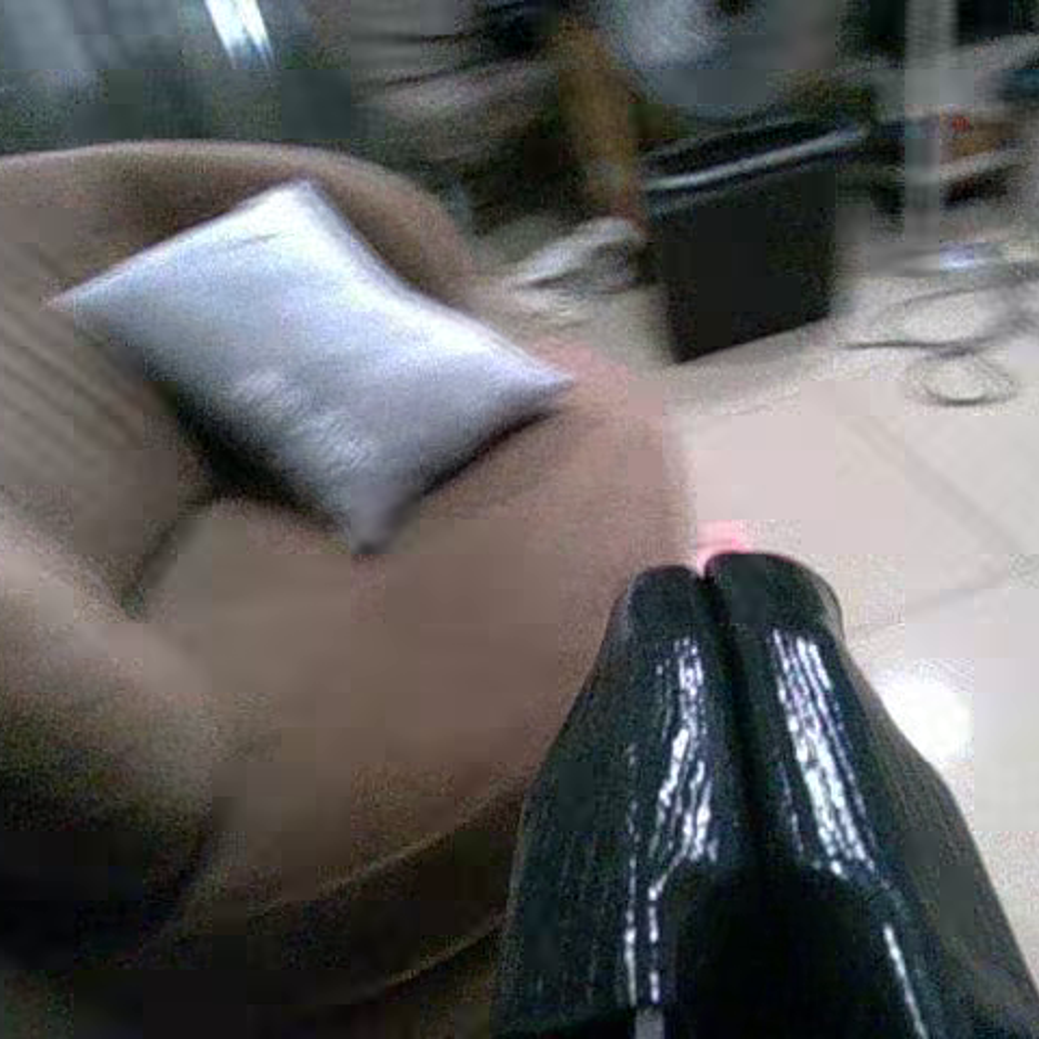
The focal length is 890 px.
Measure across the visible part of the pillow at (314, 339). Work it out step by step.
True span ≈ 24.1 cm
Endpoints: (232, 441), (380, 260)
Apparent span = √((380 - 232)² + (441 - 260)²) = 234 px
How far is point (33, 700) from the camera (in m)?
0.502
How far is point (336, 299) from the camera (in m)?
0.850
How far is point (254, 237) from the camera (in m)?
0.891
